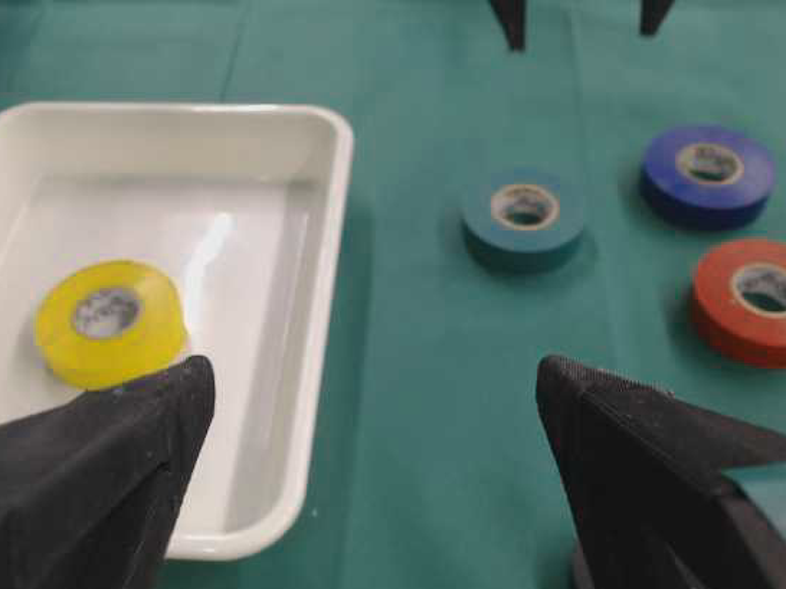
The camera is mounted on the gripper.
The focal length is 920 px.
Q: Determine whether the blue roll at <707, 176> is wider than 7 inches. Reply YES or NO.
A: NO
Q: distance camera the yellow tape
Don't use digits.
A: nineteen inches
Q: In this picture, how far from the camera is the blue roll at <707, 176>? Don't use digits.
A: twenty-two inches
